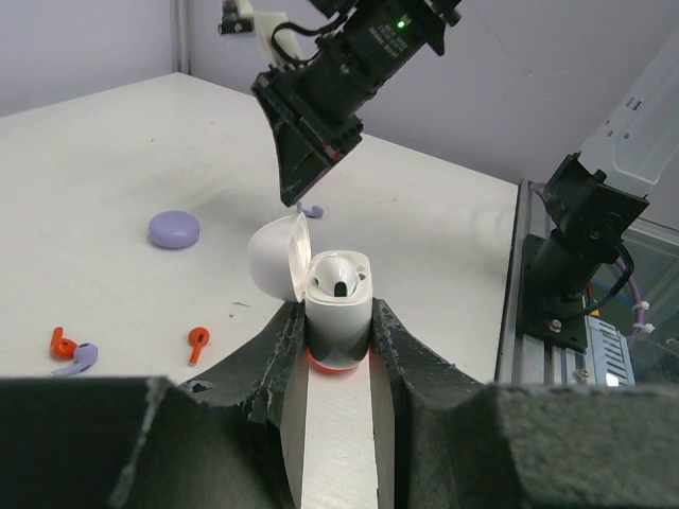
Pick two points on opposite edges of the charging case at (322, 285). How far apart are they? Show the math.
Physical span ~ 4.9 cm
Edges: (273, 221), (367, 343)
Span in pixels = sqrt((367 - 273)**2 + (343 - 221)**2) = 154 px
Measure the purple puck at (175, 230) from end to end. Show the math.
Physical span ~ 4.8 cm
Edges: (149, 230), (198, 230)
Span in pixels = 198 - 149 = 49 px
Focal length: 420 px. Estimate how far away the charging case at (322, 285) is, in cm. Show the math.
Depth = focal length * physical span / span in pixels = 420 * 4.9 / 154 = 13.4 cm
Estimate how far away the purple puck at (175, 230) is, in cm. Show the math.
Depth = focal length * physical span / span in pixels = 420 * 4.8 / 49 = 41.1 cm
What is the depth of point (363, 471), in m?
0.283
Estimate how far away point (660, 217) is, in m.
0.686
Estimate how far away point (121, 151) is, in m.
0.555
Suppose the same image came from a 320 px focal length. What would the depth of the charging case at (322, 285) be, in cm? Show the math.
Depth = focal length * physical span / span in pixels = 320 * 4.9 / 154 = 10.2 cm
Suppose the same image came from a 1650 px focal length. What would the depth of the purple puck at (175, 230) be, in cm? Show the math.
Depth = focal length * physical span / span in pixels = 1650 * 4.8 / 49 = 161.6 cm
